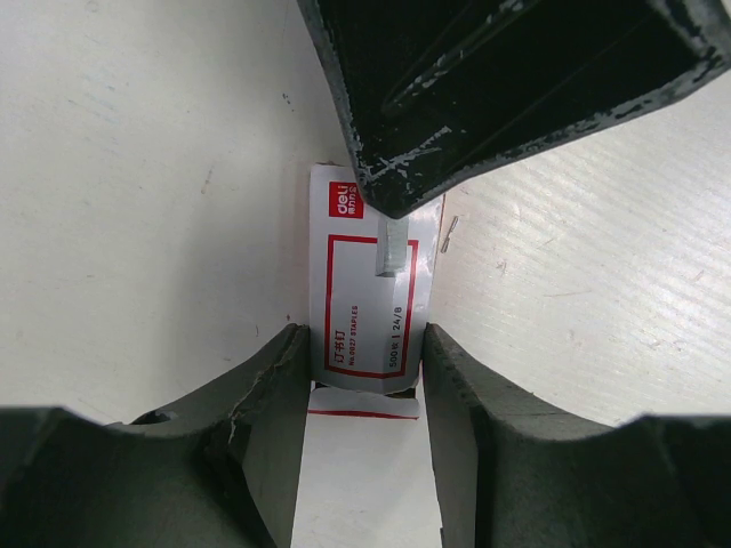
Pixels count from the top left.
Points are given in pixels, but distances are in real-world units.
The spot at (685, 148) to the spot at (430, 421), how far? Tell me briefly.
113 mm or so.
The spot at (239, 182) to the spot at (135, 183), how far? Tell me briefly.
32 mm or so.
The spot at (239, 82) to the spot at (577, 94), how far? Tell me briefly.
96 mm or so.
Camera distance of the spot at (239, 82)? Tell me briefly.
Roughly 129 mm.
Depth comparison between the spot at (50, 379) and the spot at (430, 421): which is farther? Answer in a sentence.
My answer is the spot at (50, 379).
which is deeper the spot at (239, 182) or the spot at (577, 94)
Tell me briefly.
The spot at (239, 182), I'd say.
